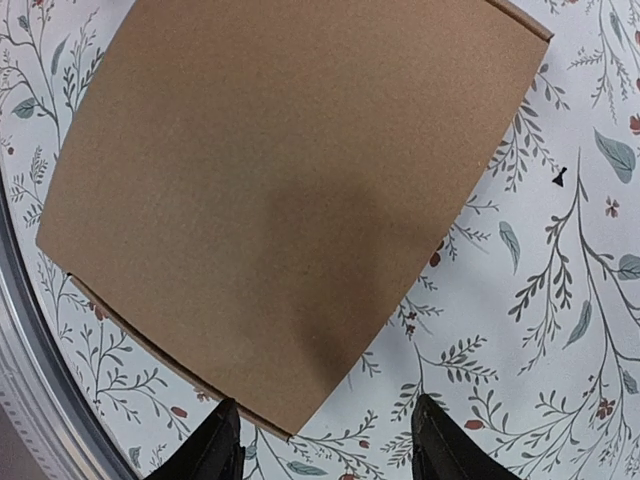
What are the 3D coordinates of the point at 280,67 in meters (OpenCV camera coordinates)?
(-0.014, -0.060, 0.109)

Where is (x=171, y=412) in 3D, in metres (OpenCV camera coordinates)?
(-0.091, 0.106, 0.175)

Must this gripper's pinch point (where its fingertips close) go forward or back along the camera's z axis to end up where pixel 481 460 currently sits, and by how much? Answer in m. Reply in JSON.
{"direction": "back", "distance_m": 0.037}

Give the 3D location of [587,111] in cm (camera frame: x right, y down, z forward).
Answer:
(13.0, -6.2, 12.3)

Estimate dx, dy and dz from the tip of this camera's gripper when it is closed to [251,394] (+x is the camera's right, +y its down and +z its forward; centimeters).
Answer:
(-3.0, 1.2, 3.5)

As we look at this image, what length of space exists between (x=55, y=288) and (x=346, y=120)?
208mm

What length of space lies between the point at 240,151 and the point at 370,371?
0.377ft

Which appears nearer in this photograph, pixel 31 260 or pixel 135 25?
pixel 135 25

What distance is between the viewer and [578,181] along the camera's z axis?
0.129 m

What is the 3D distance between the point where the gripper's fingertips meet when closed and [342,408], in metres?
0.075

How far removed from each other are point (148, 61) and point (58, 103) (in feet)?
0.345

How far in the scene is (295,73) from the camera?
0.109 m

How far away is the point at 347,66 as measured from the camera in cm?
10.7

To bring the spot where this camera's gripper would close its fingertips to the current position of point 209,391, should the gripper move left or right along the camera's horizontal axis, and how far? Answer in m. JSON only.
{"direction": "left", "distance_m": 0.050}

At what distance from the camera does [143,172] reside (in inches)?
4.71

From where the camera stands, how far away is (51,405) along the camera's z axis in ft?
0.643

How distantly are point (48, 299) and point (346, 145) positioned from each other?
21.8cm

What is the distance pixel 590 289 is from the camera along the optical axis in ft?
0.442

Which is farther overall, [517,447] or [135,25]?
[517,447]

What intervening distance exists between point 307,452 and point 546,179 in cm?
18.8

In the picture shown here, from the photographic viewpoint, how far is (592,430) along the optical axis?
0.472 ft

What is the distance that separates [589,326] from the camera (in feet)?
0.450

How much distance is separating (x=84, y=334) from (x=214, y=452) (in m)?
0.167

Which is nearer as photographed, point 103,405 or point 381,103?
point 381,103

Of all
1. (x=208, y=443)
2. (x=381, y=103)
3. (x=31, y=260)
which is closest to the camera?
(x=208, y=443)

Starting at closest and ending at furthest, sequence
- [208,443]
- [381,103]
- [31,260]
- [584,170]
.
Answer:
1. [208,443]
2. [381,103]
3. [584,170]
4. [31,260]

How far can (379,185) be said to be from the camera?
0.111 meters
